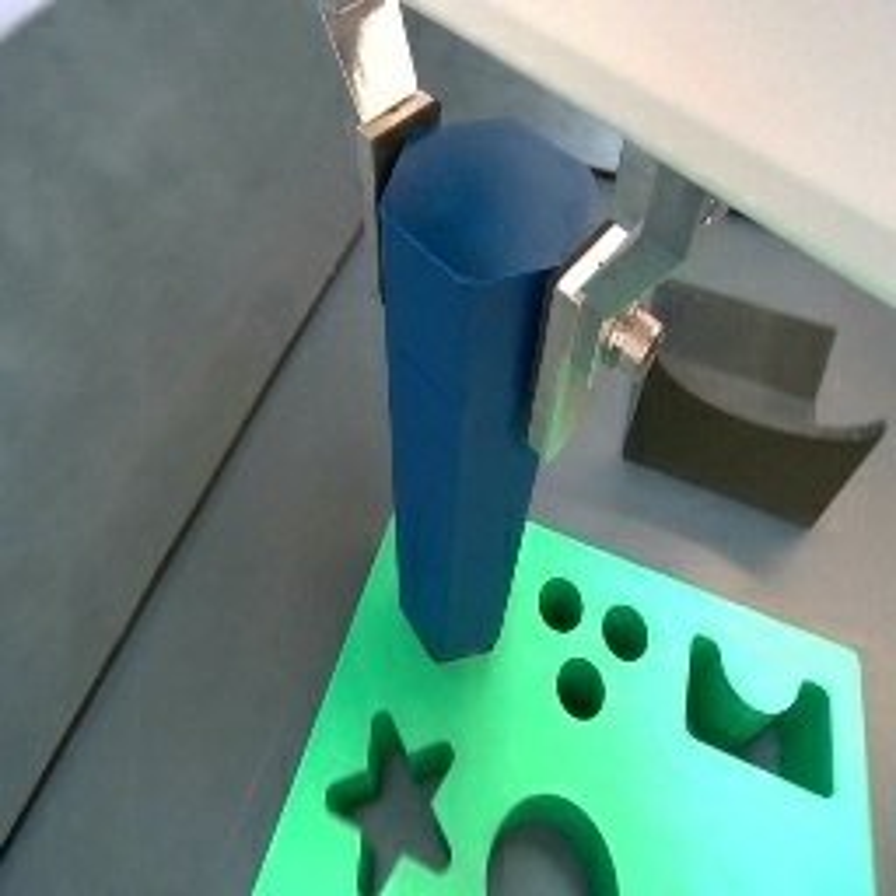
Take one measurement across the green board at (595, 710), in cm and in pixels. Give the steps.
Actual size ≈ 24.2 cm
Edge pixels: (323, 710), (859, 710)
Apparent size = 859 - 323 = 536 px
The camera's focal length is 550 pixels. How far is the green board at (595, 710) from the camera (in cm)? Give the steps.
Distance from the camera = focal length × actual size / apparent size = 550 × 24.2 / 536 = 24.8 cm
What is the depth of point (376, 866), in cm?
26.2
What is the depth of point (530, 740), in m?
0.24
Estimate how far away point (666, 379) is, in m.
0.32
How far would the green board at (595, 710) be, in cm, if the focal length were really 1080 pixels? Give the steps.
Distance from the camera = focal length × actual size / apparent size = 1080 × 24.2 / 536 = 48.8 cm
